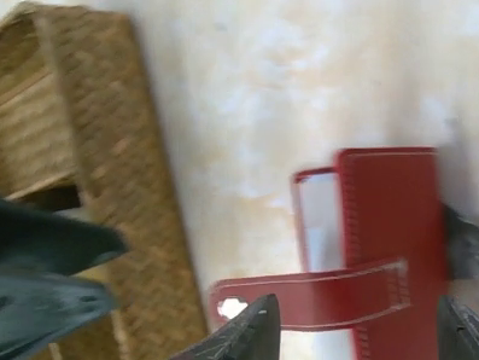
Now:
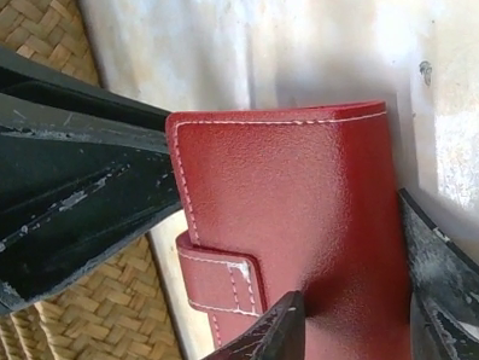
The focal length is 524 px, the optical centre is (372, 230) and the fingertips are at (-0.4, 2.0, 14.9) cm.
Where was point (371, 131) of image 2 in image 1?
[427, 163]
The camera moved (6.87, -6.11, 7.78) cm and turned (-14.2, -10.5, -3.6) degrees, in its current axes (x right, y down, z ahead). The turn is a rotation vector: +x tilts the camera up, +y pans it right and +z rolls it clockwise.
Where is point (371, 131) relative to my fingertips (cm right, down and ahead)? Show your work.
Same point in image 1: (427, 163)
Lens distortion: small
Without the rotation = (427, 163) rotated by (14.2, 10.5, 3.6) degrees = (544, 25)
Disparity in x = 544 - 371 = 173 px
Pixels from centre = 544 - 372 = 172 px
Depth = (focal length * move right - pixels from centre * move ahead) / disparity = (524 * 6.87 - 172 * 7.78) / 173 = (3599.88 - 1338.16) / 173 = 2261.72 / 173 = 13.1 cm
Right of the camera = (x - centre x) * depth / focal length = (371 - 372) * 13.1 / 524 = 0.0 cm
Down from the camera = (y - centre y) * depth / focal length = (131 - 230) * 13.1 / 524 = -2.5 cm
From the fingertips = (right, down, depth) - fingertips = (0.0, -2.5, 13.1) - (-0.4, 2.0, 14.9) = (0.4, -4.5, -1.8) cm
Would closing now pinch that exact spot? no
